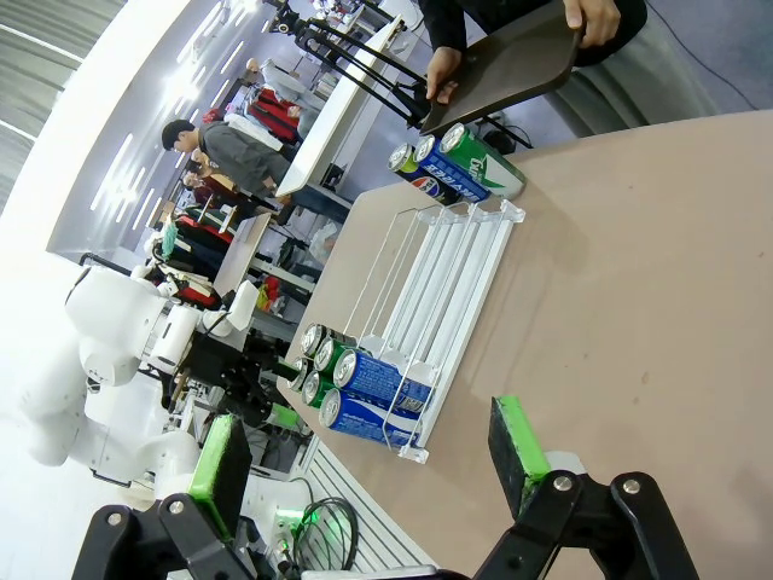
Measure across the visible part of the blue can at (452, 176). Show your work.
Actual size ~ 13.5 cm
Edges: (418, 142), (477, 201)
Size in pixels = sqrt((477 - 418)**2 + (201 - 142)**2) = 83 px
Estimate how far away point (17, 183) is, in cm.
283.9
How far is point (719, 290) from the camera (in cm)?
31.9
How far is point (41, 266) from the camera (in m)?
2.923
